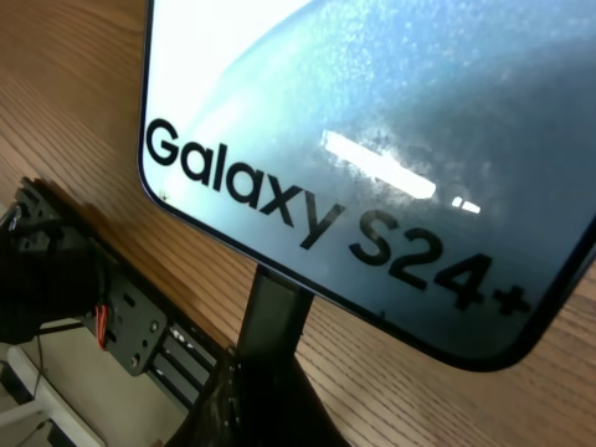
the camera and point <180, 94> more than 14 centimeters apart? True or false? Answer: False.
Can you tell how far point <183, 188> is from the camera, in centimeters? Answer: Maybe 7.4 centimeters.
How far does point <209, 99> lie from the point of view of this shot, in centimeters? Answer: 6.6 centimeters or so.
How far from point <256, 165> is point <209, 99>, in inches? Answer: Straight line: 0.5 inches.
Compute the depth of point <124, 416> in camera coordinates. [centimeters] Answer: About 150.2 centimeters from the camera.
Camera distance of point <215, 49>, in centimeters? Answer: Depth: 6.3 centimeters.
